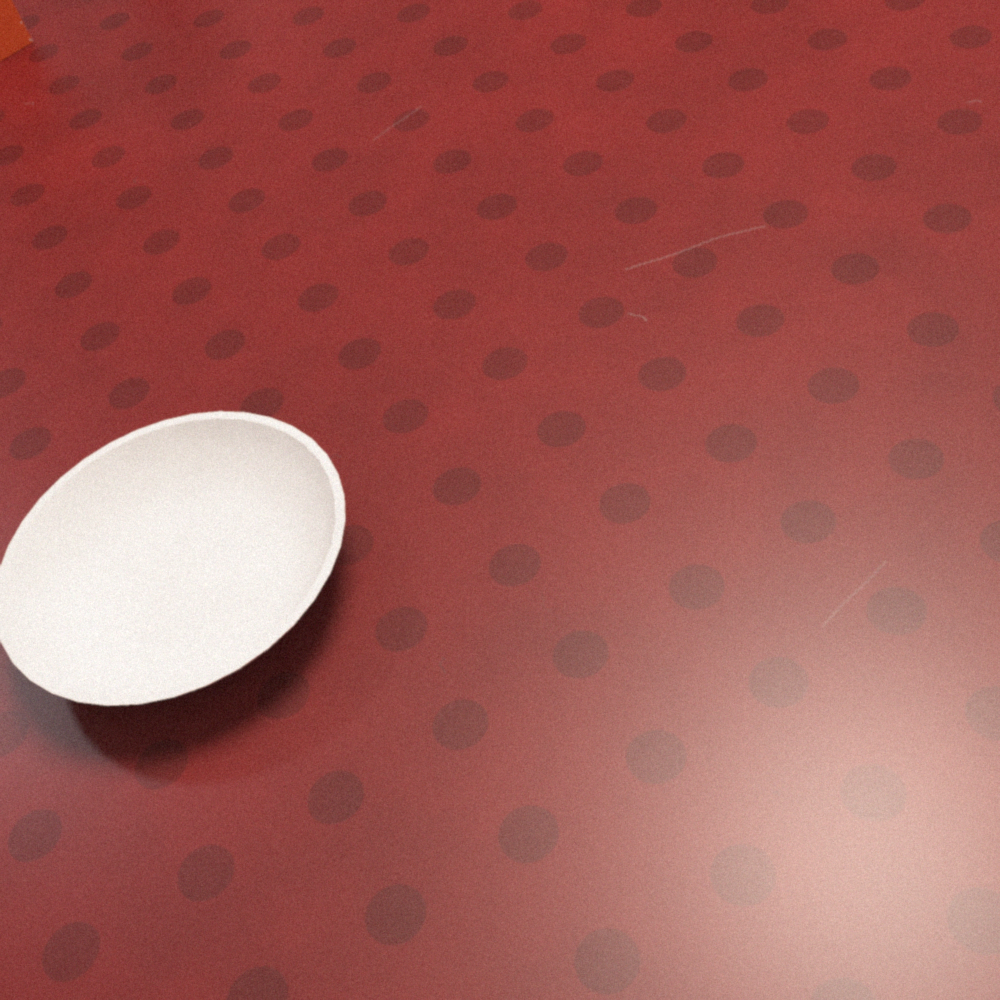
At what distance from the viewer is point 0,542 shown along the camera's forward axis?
0.46 metres

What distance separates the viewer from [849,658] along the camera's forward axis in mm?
361

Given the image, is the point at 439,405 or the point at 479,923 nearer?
the point at 479,923

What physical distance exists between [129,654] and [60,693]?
0.03m

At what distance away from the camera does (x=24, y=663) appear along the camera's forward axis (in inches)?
15.40

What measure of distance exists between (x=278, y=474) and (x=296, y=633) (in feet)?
0.19

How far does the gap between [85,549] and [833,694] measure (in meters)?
0.24

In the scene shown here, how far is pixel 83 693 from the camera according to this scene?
0.38 m

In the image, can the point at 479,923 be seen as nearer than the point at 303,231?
Yes

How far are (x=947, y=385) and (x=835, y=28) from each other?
0.697 feet

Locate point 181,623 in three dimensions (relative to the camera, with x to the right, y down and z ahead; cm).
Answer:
(-10.0, 3.9, 41.1)

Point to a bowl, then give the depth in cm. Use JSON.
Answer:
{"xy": [170, 558], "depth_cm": 43.0}

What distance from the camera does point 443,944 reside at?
0.33 m

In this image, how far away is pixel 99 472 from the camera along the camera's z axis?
44.3 cm

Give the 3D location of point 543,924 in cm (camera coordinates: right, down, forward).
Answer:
(1.1, 10.7, 33.1)

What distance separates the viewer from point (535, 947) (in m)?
0.33

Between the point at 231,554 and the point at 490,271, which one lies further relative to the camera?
the point at 490,271

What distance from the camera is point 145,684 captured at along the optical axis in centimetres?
39.1
